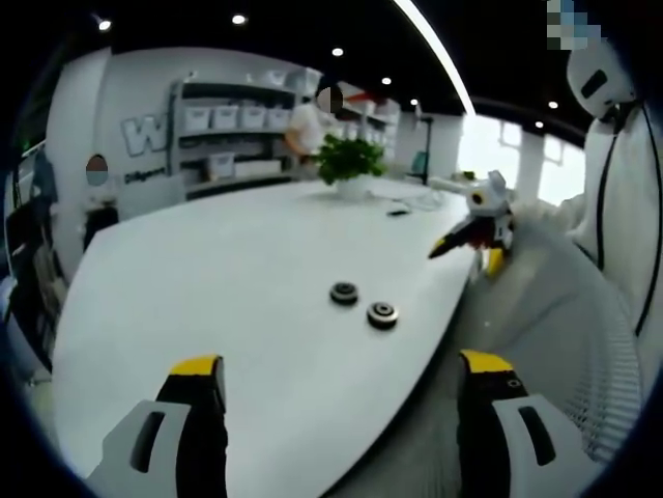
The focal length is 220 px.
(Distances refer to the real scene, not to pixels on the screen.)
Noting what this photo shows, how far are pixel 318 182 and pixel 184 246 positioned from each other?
3.921 ft

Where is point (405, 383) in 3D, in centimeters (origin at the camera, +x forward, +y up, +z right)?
(20.4, -14.1, 7.5)

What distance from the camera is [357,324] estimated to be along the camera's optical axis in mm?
290

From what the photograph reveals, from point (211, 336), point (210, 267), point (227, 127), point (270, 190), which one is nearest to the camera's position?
point (211, 336)

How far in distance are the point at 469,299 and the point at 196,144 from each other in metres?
2.883

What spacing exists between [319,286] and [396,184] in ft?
5.151

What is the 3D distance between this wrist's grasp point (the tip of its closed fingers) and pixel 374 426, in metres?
0.115

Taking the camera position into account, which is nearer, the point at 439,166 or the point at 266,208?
the point at 266,208

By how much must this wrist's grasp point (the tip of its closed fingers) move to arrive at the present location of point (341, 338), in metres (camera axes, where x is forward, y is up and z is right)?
(0.149, -0.048, 0.002)

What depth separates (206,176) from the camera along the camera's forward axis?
2.088 metres

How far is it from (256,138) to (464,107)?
459.0 centimetres

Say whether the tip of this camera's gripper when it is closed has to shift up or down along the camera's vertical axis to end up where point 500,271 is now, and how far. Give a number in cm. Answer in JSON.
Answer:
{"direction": "up", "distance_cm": 2.9}

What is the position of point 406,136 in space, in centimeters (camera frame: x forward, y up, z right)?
(448.4, 275.2, 163.4)

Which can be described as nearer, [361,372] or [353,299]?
[361,372]

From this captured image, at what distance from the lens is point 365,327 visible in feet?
0.934

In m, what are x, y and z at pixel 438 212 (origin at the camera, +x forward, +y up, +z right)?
(0.940, 0.194, 0.474)

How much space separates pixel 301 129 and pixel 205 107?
1087 mm

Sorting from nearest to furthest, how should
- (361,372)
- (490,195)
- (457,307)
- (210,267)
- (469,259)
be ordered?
(361,372) < (490,195) < (457,307) < (210,267) < (469,259)

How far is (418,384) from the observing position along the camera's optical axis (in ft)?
0.705

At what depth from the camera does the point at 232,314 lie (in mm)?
283

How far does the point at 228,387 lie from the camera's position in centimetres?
18.0

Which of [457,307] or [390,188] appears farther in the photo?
[390,188]

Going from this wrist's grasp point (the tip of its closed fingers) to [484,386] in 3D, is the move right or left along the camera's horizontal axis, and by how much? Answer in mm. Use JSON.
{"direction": "right", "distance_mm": 58}

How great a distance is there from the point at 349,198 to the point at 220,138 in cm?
218.8

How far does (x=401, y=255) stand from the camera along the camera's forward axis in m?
0.496

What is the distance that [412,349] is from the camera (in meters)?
0.249

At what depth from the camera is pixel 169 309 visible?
0.875 feet
